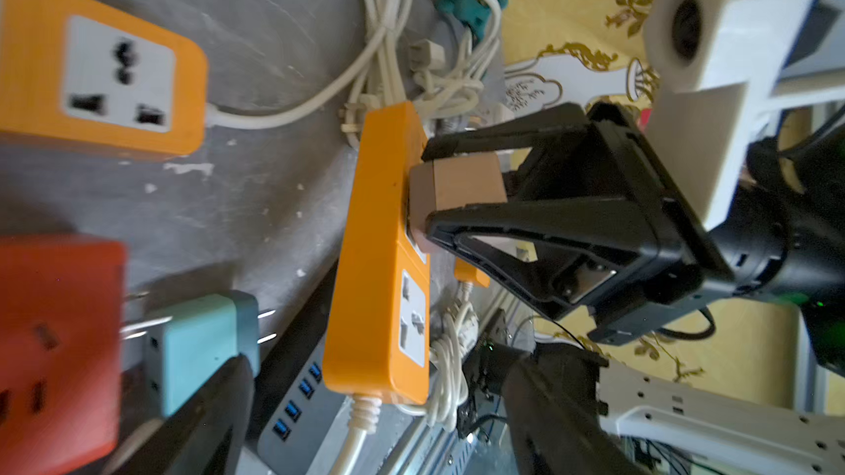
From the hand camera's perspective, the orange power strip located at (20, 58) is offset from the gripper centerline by 8 cm up.
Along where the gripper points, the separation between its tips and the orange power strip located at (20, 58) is 5 cm.
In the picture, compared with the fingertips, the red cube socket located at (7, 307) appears higher.
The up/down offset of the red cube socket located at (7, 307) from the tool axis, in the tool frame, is 3 cm up.
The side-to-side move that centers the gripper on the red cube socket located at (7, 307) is 9 cm to the left.
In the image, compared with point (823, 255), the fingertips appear lower.
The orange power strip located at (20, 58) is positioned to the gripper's left.
